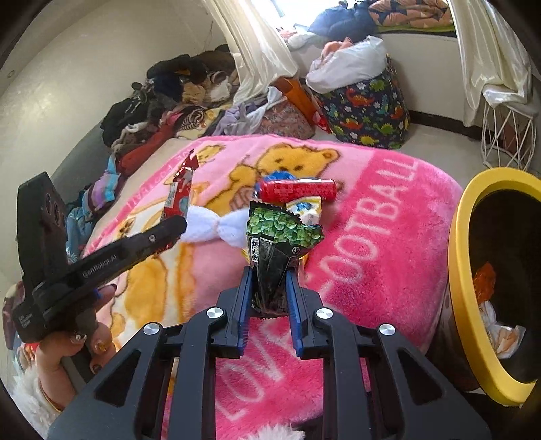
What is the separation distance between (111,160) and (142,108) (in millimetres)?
496

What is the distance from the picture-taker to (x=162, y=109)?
1306 mm

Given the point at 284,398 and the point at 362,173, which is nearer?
the point at 284,398

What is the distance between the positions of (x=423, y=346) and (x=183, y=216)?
27.7cm

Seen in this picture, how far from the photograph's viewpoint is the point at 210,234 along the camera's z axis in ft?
0.900

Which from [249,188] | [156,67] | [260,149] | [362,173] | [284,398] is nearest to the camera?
[284,398]

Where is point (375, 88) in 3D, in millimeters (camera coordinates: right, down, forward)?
(509, -637, 742)

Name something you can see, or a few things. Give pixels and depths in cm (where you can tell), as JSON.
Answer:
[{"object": "yellow bin", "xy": [463, 271]}, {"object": "green-and-black wrapper", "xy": [279, 237], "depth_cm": 11.7}]

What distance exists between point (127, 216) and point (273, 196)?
60.4 cm

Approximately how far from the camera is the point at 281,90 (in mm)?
1302

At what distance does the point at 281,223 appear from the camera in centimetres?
12.3

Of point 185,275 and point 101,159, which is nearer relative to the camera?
point 185,275

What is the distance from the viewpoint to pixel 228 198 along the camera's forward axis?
34.7 cm

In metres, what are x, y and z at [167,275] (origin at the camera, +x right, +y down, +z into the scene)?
(-0.149, 0.077, 0.271)

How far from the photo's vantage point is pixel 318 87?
2.901 ft

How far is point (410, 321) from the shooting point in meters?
0.142

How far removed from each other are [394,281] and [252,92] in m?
1.628

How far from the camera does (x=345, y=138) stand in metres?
1.133
